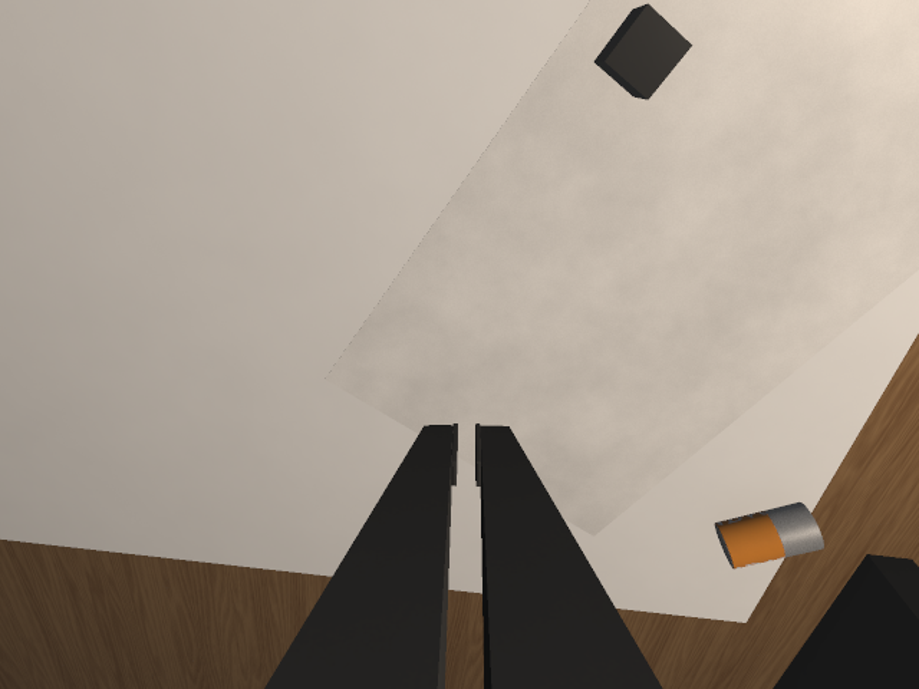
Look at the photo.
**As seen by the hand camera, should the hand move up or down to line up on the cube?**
up

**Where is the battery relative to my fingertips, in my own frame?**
213 mm right / 207 mm down / 154 mm forward

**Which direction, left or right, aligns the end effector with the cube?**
right

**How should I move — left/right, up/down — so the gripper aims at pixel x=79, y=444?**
286 mm left / 164 mm down

